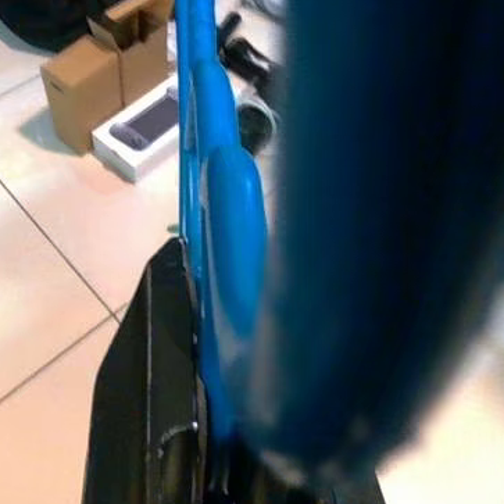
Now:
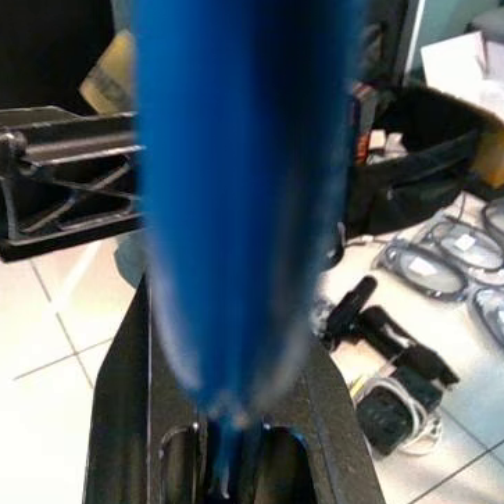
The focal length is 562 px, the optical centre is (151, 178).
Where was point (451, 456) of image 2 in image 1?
hidden
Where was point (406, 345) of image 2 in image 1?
[266, 67]
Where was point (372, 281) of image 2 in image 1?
[236, 17]
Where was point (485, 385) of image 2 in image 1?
hidden
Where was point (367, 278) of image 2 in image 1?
[231, 15]
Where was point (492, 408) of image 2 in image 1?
hidden
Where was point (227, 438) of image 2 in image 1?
moved
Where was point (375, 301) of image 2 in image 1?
[239, 34]
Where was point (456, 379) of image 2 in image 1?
hidden
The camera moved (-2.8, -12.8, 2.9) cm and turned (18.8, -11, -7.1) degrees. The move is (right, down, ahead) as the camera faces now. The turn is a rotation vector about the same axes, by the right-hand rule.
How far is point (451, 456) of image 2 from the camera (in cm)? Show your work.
Same point in image 1: hidden, so can't triangulate
Depth: about 89.0 cm
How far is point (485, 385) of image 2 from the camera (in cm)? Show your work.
Same point in image 1: hidden, so can't triangulate
Depth: about 97.7 cm
